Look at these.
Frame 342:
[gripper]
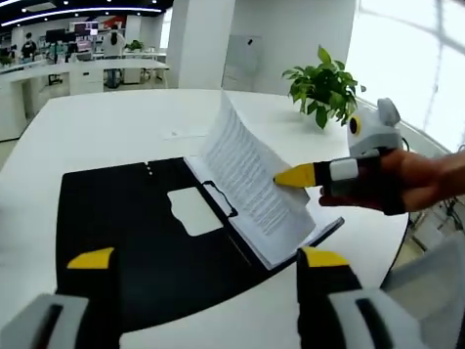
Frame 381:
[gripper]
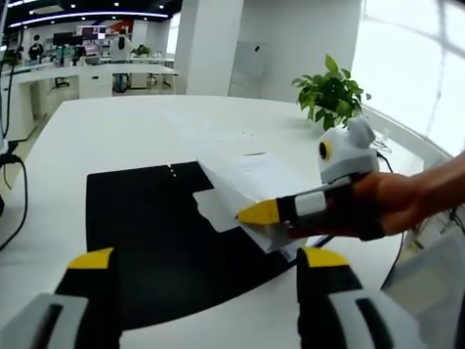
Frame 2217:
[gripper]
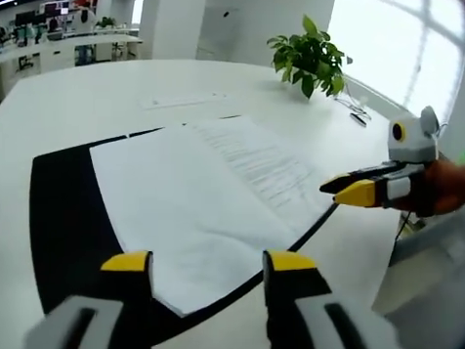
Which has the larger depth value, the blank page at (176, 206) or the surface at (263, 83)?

surface at (263, 83)

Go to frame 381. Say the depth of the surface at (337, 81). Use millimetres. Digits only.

814

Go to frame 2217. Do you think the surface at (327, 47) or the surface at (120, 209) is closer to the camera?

surface at (120, 209)

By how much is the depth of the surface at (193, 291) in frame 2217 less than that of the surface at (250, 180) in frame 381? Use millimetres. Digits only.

277

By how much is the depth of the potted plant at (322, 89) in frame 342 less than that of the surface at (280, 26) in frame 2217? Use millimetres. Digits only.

1411

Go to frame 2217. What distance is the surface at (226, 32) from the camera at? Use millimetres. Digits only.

2778

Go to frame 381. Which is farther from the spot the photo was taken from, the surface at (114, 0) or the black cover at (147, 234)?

surface at (114, 0)

